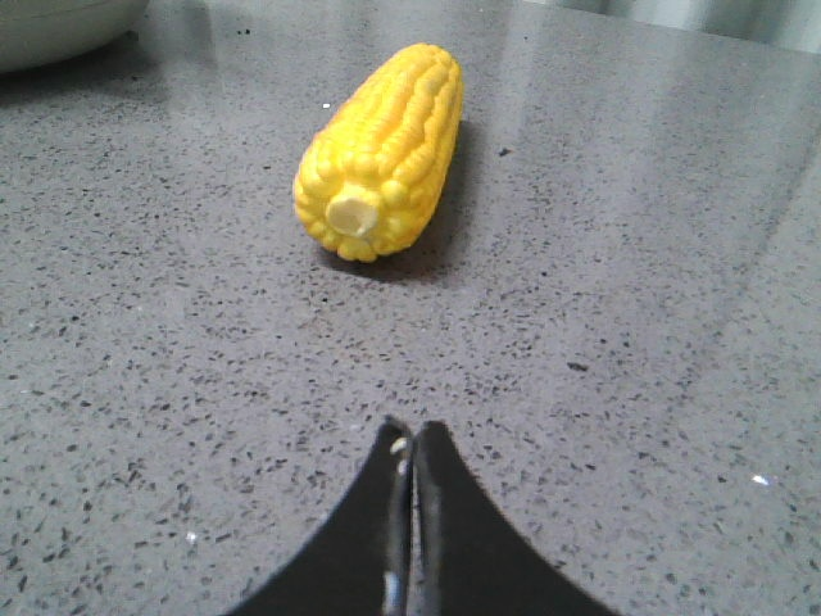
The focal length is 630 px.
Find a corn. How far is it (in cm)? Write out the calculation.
Pixel: (381, 146)
Endpoints: (332, 116), (445, 186)
Size in pixels = sqrt((445 - 332)**2 + (186 - 116)**2) = 133 px
True size ~ 4.8 cm
Distance = focal length * true size / size in pixels = 630 * 4.8 / 133 = 22.7 cm
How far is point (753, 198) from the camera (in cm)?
31.2
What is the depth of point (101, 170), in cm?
26.5
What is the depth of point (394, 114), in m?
0.225
